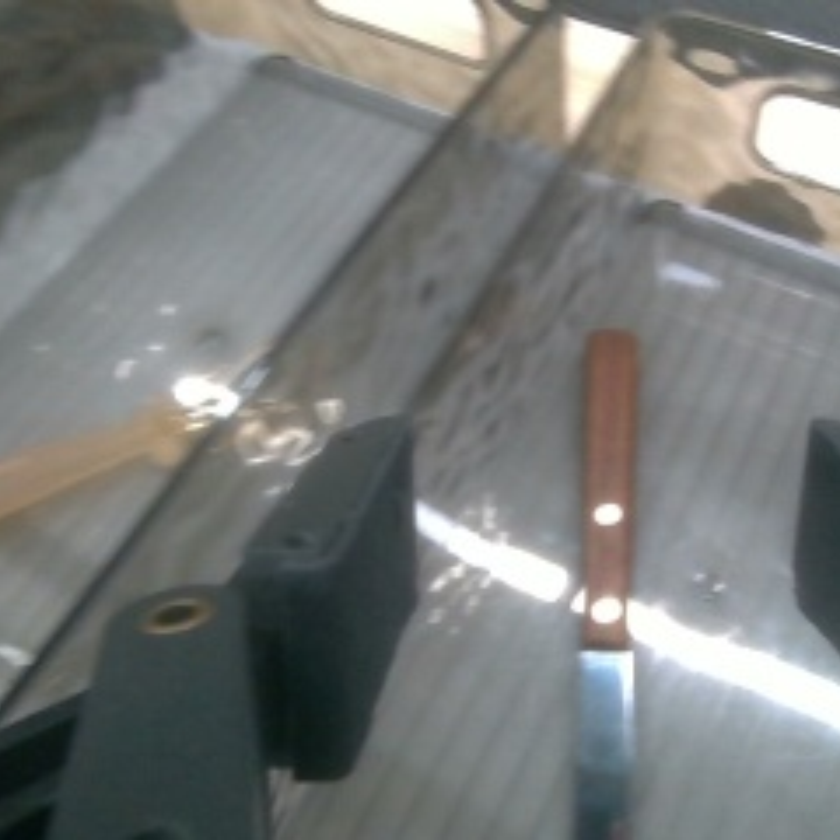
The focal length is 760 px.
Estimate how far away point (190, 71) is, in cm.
30.5
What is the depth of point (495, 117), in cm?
21.9
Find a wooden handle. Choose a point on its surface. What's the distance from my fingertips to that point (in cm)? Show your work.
Where the fingertips would meet: pixel (598, 464), depth ≈ 11.2 cm
Wooden handle: pixel (614, 369), depth ≈ 23.3 cm
Ahead = object depth - fingertip depth = 23.3 - 11.2 = 12.1 cm
Right of the fingertips ≈ 1.4 cm
Down from the fingertips ≈ -2.2 cm
Straight-line distance = √(ahead² + right² + down²) = √(12.1² + 1.4² + (-2.2)²) = 12.4 cm
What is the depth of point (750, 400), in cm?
24.3
